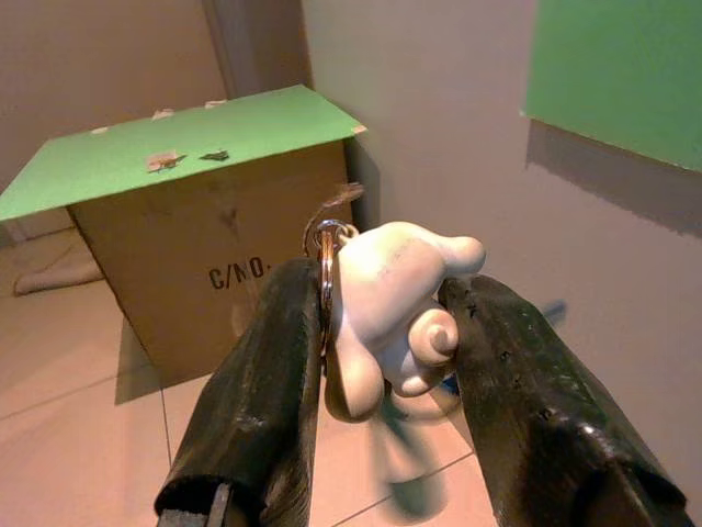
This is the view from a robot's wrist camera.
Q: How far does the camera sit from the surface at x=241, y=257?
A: 85.1 centimeters
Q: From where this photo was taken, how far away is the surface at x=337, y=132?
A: 74.3 centimeters
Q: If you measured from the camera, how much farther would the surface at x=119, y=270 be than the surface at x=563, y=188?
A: 40.3 centimeters
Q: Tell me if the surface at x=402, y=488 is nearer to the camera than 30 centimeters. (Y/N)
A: N
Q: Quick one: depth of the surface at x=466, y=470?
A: 74.0 centimeters
